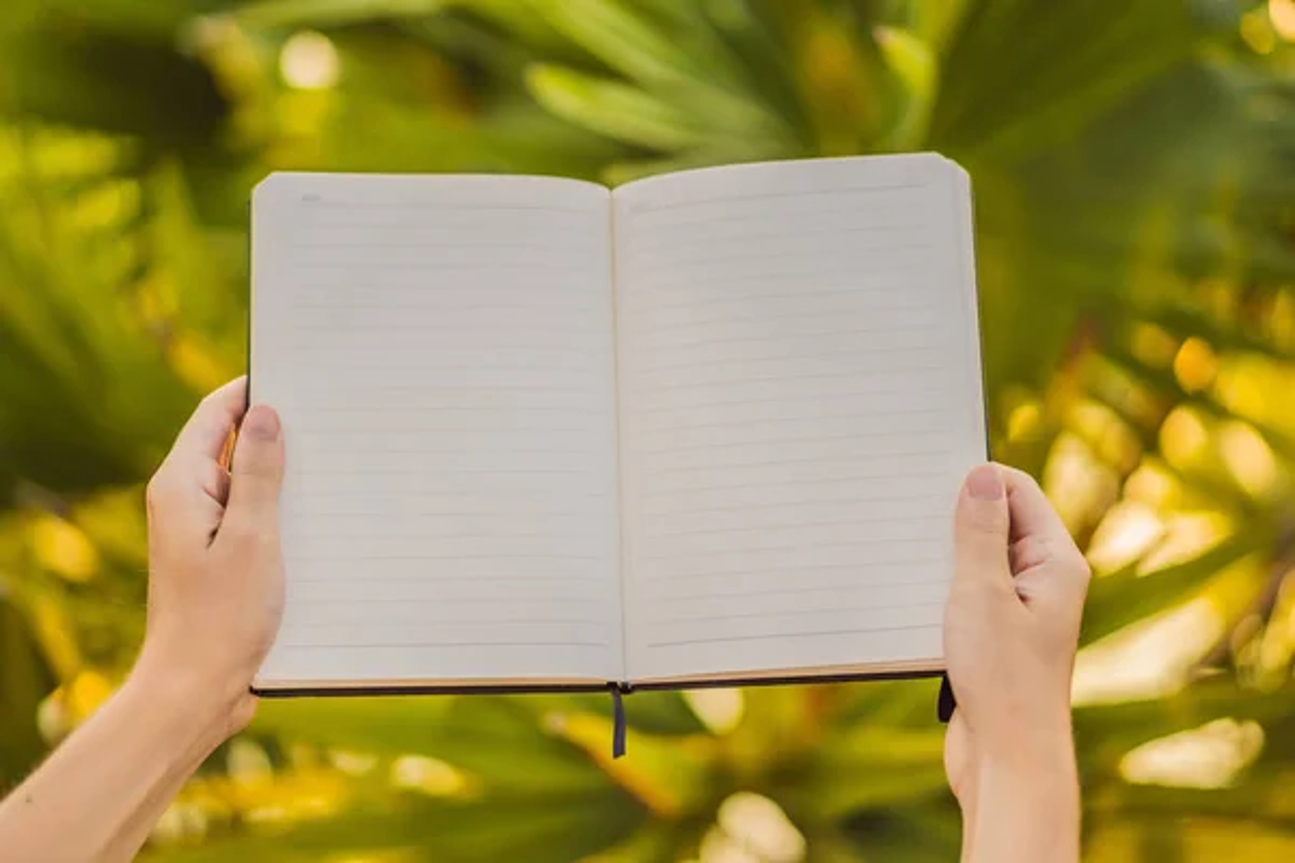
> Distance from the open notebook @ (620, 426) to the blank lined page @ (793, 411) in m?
about 0.071 m
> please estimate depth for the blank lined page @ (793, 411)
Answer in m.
about 0.805 m
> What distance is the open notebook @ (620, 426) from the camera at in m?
about 0.819 m
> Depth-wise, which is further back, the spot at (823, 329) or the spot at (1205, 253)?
the spot at (1205, 253)
